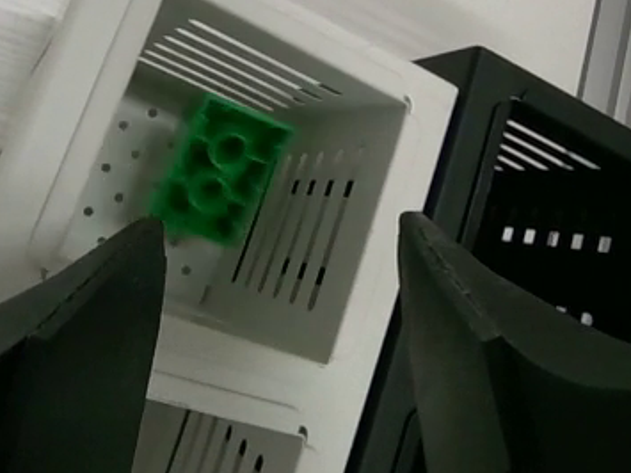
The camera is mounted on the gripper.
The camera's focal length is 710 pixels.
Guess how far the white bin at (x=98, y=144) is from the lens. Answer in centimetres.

16.0 centimetres

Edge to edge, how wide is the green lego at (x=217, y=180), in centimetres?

3.1 centimetres

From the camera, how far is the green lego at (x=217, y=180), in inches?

9.0 inches

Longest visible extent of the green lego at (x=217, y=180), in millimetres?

45 millimetres

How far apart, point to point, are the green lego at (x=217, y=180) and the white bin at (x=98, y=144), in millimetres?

72 millimetres

